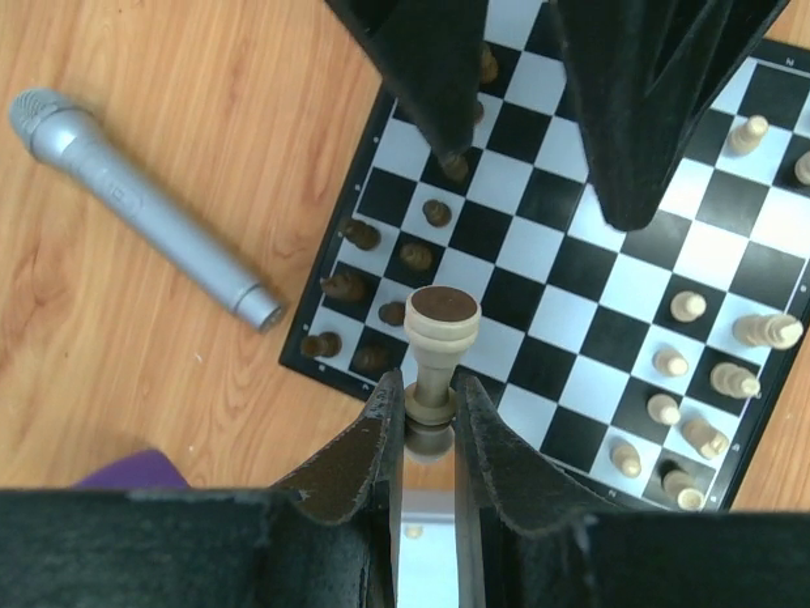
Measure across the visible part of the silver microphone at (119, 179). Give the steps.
True span ~ 22.9 cm
Endpoints: (16, 98), (283, 309)
Apparent span = sqrt((283 - 16)**2 + (309 - 98)**2) = 340 px
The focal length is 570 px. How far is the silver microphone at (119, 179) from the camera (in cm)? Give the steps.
Depth = focal length * true span / apparent span = 570 * 22.9 / 340 = 38.4 cm
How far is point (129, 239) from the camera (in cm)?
40.7
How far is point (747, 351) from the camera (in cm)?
31.3
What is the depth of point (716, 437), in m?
0.281
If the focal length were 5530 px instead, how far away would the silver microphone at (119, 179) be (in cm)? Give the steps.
Depth = focal length * true span / apparent span = 5530 * 22.9 / 340 = 372.5 cm
